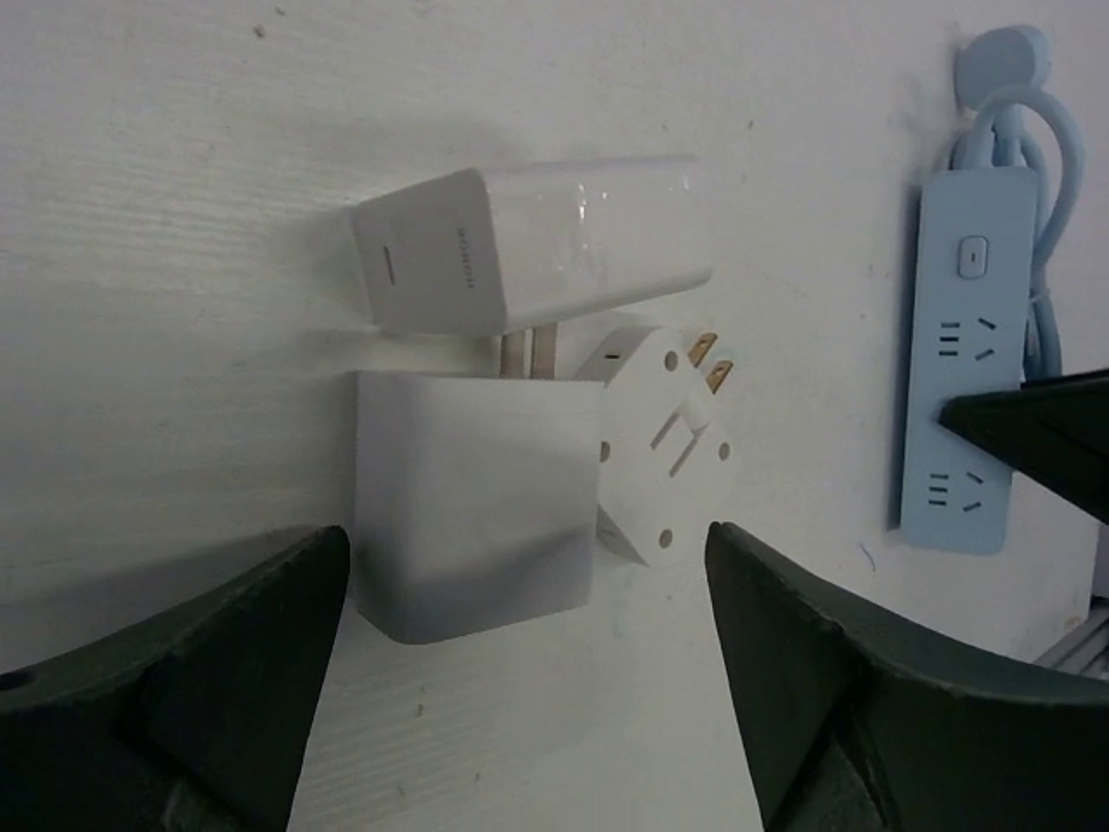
Which side is the white plug on compared to the flat adapter in the image, right or left? left
In camera terms, the target is the white charger block at 529,243: what left/right, up/down and forward/back move should the white plug at 470,503 make to get there? 1.4cm right, 4.7cm up and 2.6cm back
The flat adapter doesn't move. Which direction in the frame, up or down, does the white charger block at 529,243 have to travel to reach it? down
If someone dragged the white charger block at 529,243 to the flat adapter, would that drag bring the object closer to the camera or farther from it? farther
